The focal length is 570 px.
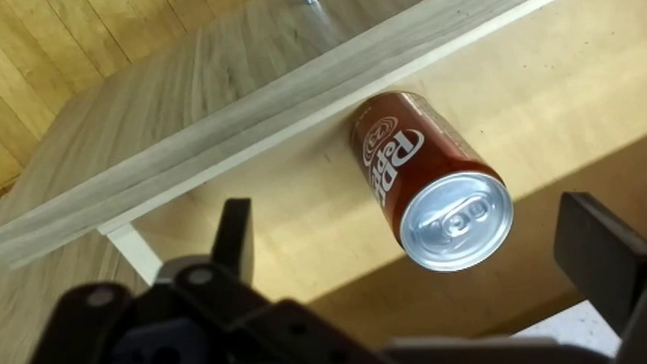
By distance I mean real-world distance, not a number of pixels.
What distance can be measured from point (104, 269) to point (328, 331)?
1.772ft

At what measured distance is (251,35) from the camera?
0.275 meters

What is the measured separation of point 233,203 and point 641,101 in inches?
12.64

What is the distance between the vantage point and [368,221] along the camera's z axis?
1.242 ft

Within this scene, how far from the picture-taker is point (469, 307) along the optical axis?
42.7 cm

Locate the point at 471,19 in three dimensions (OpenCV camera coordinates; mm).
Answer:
(53, -59, 206)

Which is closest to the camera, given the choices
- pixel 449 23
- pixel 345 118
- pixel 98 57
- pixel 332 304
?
pixel 449 23

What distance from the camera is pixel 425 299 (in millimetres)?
416

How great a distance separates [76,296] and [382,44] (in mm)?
141

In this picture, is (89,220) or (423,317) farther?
(423,317)

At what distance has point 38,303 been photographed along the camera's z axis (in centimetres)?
58.4

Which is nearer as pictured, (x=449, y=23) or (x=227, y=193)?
(x=449, y=23)

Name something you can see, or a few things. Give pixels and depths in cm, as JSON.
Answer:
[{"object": "Dr Pepper can", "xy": [430, 179], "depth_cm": 26.2}]

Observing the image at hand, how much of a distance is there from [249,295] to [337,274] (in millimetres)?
291

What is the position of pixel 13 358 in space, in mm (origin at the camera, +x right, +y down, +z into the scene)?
(-288, 164, 523)

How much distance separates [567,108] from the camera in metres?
0.364

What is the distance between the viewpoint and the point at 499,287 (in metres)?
0.422

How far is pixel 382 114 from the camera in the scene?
321mm
